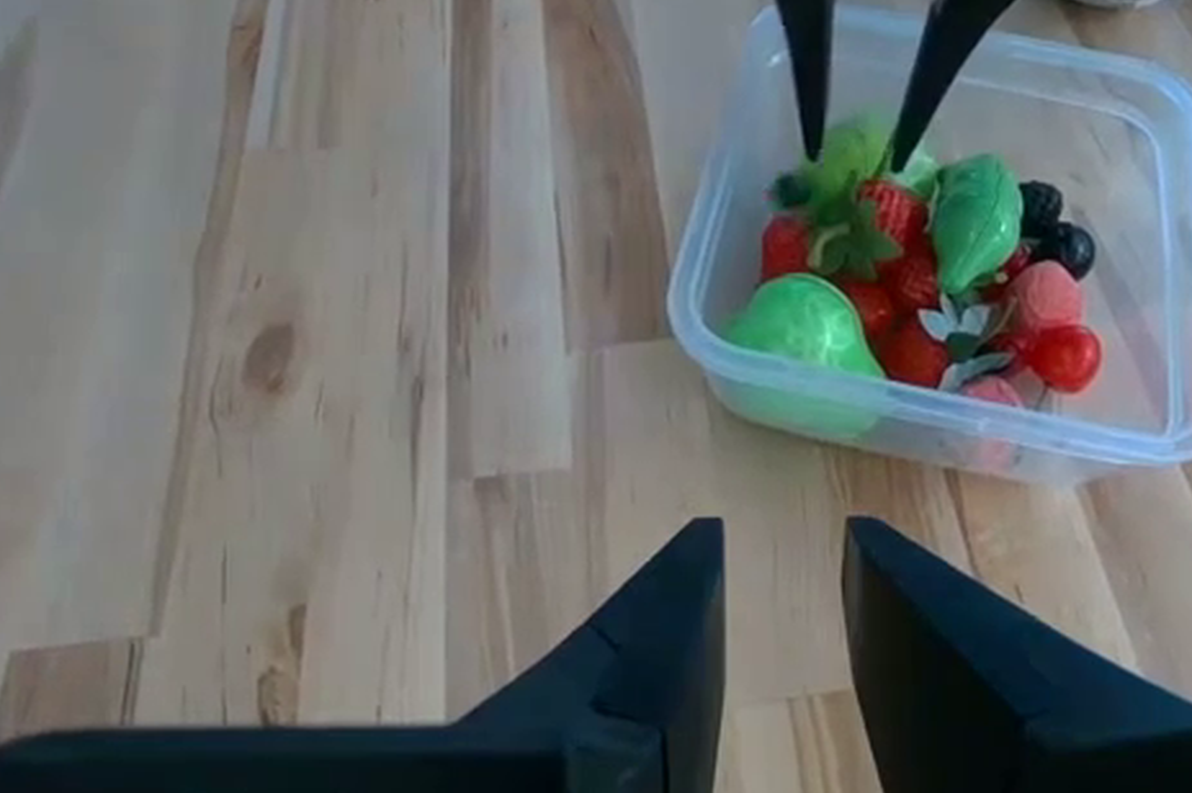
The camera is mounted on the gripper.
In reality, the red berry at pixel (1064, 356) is 2.6 centimetres wide.
